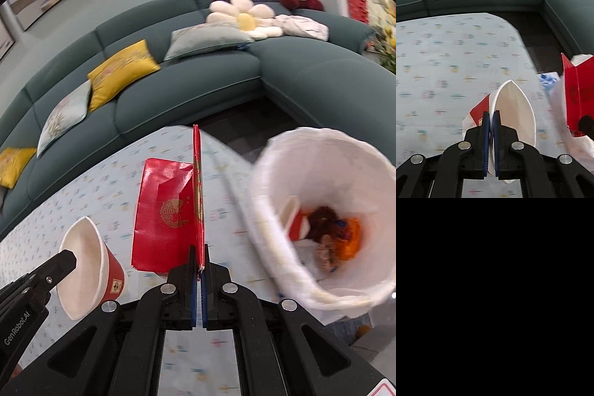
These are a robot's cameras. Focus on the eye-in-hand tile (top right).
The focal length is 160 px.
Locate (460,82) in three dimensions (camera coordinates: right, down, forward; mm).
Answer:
(-60, -28, 269)

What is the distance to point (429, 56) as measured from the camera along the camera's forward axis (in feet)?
0.93

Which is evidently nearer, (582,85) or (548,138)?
(582,85)

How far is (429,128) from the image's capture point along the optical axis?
227mm

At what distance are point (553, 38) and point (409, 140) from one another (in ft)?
3.62

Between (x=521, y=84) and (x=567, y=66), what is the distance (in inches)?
5.11

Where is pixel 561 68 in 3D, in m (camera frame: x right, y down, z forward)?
(0.422, -0.180, 0.910)

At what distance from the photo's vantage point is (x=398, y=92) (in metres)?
0.24

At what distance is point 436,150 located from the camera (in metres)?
0.21

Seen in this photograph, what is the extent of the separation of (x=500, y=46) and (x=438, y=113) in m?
0.19

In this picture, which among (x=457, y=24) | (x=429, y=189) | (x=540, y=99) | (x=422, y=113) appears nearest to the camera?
(x=429, y=189)

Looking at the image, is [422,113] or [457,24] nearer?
[422,113]

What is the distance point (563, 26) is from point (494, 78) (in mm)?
591

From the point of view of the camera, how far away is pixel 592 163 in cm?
24.1

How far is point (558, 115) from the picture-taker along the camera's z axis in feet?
0.88

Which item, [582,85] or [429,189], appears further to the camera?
[582,85]

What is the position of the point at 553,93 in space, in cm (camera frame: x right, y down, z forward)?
(12.1, -0.9, 30.3)

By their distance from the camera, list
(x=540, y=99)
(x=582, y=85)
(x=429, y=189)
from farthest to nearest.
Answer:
(x=540, y=99), (x=582, y=85), (x=429, y=189)

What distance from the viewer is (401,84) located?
0.25 m

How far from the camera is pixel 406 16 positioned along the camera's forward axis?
2.011ft

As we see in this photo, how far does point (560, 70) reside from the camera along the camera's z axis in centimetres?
90.4

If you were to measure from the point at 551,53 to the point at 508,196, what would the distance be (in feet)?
3.10

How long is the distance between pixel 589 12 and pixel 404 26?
78.0 centimetres
